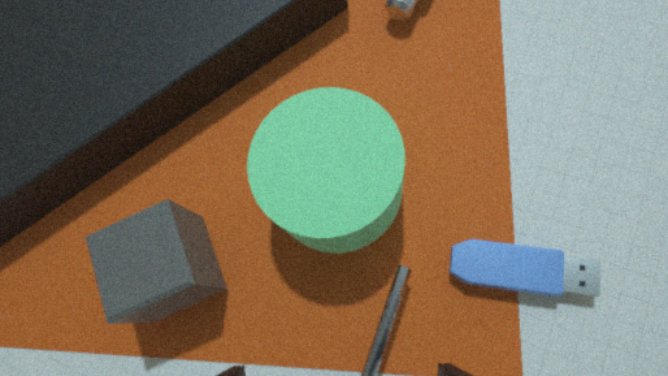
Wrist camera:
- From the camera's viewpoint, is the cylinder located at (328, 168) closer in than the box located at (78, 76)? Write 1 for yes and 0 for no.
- 1
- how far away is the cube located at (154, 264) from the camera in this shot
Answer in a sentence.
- Seen from the camera, the cube located at (154, 264) lies at a depth of 13.6 centimeters.
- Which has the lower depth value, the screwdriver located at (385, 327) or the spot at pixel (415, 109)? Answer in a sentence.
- Between the screwdriver located at (385, 327) and the spot at pixel (415, 109), the one closer to the camera is the screwdriver located at (385, 327).
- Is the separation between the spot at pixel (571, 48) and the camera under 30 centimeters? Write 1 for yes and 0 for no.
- 1
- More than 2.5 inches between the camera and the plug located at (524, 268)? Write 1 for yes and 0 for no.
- 1
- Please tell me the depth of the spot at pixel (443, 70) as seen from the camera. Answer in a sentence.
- The camera sees the spot at pixel (443, 70) at a depth of 17.6 centimeters.
